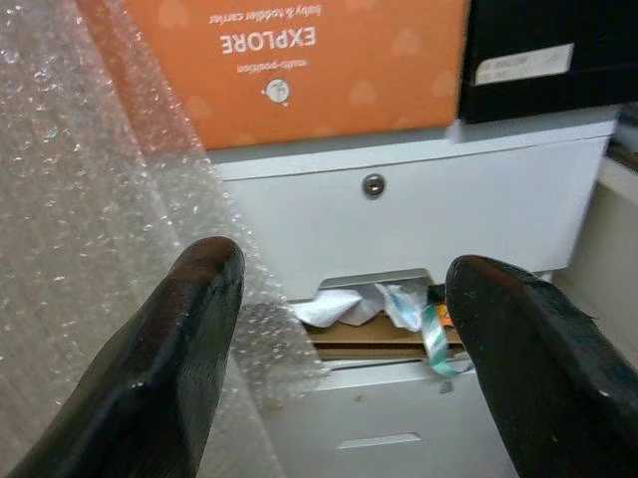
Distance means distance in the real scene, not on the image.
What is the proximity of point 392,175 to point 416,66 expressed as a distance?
9.4 cm

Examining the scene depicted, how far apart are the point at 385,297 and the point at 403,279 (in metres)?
0.035

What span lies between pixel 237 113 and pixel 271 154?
4.5 centimetres

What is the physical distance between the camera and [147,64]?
289 millimetres

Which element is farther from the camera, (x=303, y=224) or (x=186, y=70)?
(x=303, y=224)

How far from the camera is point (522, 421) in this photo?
7.2 cm

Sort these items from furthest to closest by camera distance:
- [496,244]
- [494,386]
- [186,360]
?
[496,244], [494,386], [186,360]

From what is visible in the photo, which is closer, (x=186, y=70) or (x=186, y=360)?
(x=186, y=360)

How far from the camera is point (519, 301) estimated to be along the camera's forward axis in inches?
2.84

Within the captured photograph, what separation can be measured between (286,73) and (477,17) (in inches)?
5.54

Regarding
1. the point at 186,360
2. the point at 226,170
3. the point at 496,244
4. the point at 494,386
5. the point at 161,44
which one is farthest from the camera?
the point at 496,244

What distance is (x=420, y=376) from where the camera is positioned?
0.483m

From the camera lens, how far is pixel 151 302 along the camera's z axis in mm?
69

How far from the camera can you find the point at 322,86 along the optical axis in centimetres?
31.3

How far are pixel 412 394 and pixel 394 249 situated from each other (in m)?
0.204

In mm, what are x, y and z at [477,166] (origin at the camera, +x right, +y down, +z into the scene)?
(138, -63, 362)

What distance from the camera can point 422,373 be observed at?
484mm

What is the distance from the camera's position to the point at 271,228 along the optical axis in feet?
1.273

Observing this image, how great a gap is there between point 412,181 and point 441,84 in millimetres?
87

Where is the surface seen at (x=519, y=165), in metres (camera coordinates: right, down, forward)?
(0.177, -0.064, 0.363)

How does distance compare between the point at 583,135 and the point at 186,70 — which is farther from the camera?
the point at 583,135

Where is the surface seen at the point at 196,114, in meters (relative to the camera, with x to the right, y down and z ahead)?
(-0.097, -0.096, 0.316)

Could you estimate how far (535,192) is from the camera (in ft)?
1.250
